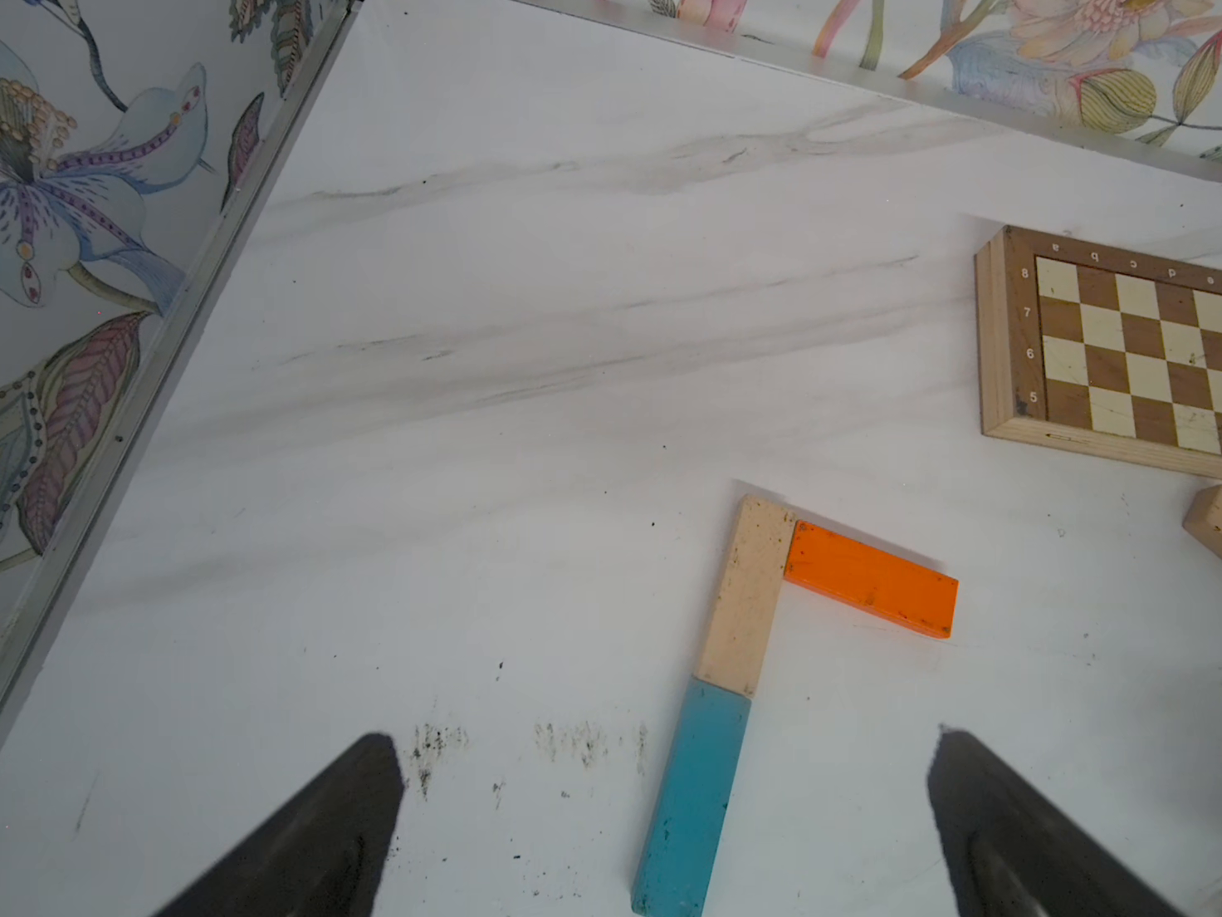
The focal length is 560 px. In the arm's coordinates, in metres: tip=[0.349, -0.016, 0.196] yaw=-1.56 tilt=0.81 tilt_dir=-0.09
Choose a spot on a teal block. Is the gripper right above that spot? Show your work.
Teal block: at (690, 811)
Spot straight below the gripper: (628, 698)
Gap right in the picture ≈ 0.028 m
Gap up in the picture ≈ -0.042 m
Picture right, in the arm's axes = (cos(yaw), sin(yaw)) = (cos(-1.56), sin(-1.56)) = (0.011, -1.000)
Picture up, in the arm's axes = (-sin(yaw), cos(yaw)) = (1.000, 0.011)
Move = gap right * picture right + gap up * picture up = 0.028 * (0.011, -1.000) + (-0.042) * (1.000, 0.011) = (-0.042, -0.028) m
New position = tip + move = (0.349, -0.016) + (-0.042, -0.028) = (0.307, -0.044) m
Distance to move = sqrt((-0.042)^2 + (-0.028)^2) = 0.050 m
Lined up (within 0.02 m)? 0.050 >= 0.02, so no
